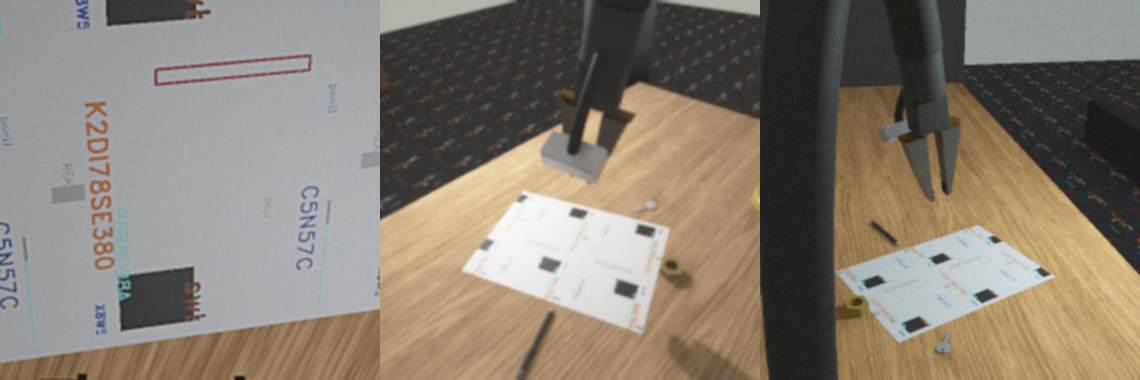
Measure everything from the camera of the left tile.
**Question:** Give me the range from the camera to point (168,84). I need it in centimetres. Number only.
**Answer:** 24

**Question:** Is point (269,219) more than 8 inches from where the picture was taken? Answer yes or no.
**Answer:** yes

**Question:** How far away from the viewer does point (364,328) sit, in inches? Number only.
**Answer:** 12

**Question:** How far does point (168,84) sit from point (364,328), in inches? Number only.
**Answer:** 6

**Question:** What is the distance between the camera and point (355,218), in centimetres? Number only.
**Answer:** 29

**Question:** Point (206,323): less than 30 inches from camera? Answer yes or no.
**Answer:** yes

